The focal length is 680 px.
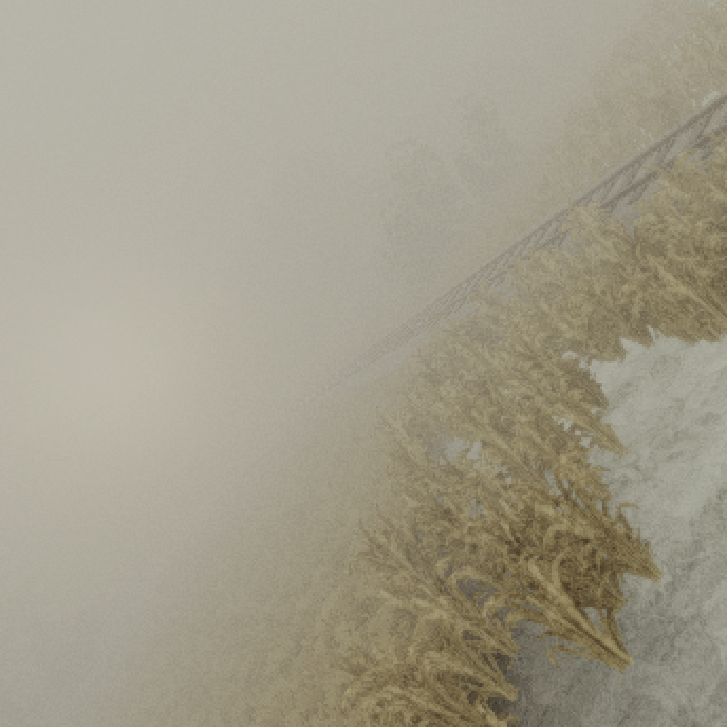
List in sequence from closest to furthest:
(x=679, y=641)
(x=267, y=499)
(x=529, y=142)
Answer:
(x=679, y=641) < (x=267, y=499) < (x=529, y=142)

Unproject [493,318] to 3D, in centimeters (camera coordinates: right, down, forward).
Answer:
(363, -125, 1808)

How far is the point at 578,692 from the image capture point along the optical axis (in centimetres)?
742

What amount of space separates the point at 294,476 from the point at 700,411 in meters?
26.6

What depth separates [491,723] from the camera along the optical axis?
686 cm

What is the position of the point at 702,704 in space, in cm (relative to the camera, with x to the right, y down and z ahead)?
(314, 314, 590)

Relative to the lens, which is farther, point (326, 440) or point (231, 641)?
point (326, 440)

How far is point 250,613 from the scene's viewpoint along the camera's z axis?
76.0ft

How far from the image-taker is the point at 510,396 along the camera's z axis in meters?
12.5

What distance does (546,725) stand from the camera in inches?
296

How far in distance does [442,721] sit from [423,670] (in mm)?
705

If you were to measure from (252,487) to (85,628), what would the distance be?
21.3 meters

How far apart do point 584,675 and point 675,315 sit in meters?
5.14

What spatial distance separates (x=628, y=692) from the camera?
676 centimetres

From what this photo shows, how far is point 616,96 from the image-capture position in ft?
78.0

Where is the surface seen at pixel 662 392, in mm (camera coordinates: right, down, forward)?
(4728, 444, 10088)

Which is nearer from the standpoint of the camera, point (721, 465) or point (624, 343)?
point (721, 465)

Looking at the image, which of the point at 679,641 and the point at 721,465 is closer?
the point at 679,641

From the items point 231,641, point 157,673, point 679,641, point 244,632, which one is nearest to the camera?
point 679,641

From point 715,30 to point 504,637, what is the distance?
17.4 metres
